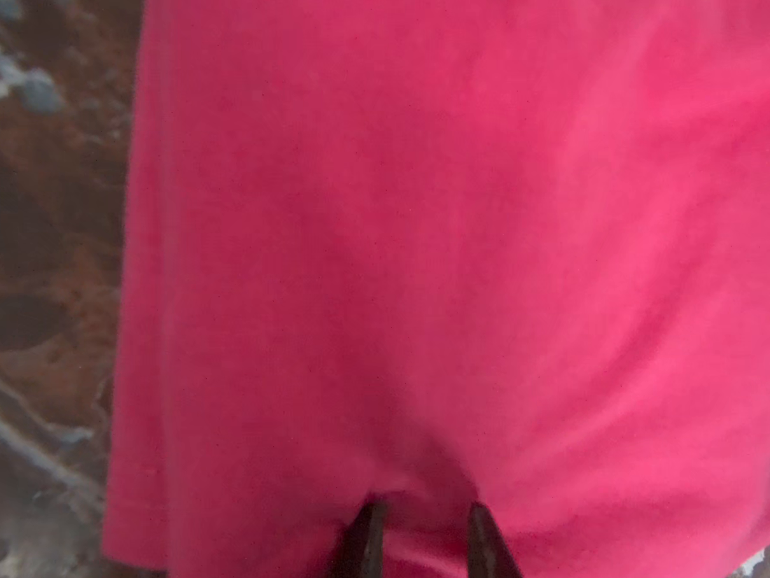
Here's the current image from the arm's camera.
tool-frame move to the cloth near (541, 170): 25 millimeters right, 68 millimeters up, 27 millimeters forward
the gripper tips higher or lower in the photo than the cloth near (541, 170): lower
